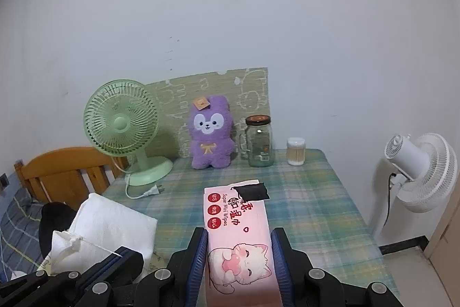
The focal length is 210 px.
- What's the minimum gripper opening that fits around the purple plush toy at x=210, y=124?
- My estimate is 12.2 cm.
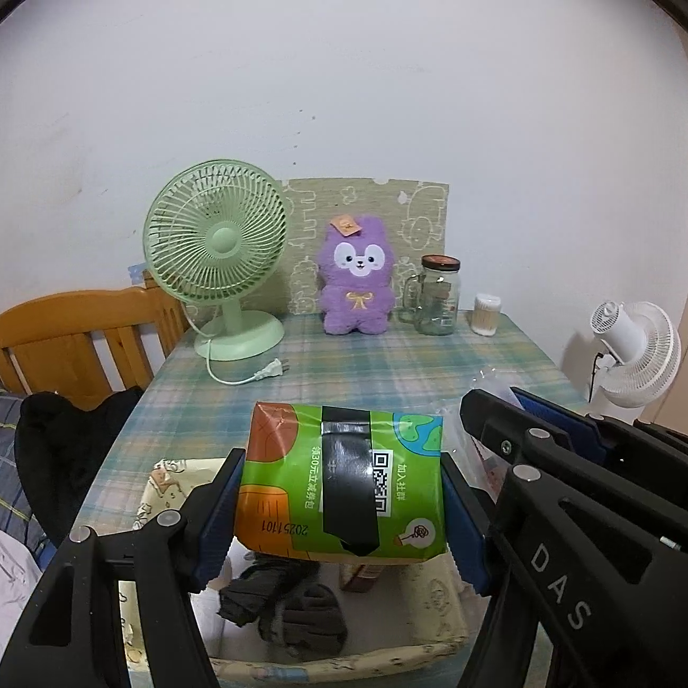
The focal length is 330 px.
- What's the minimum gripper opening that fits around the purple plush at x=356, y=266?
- My estimate is 12.6 cm.
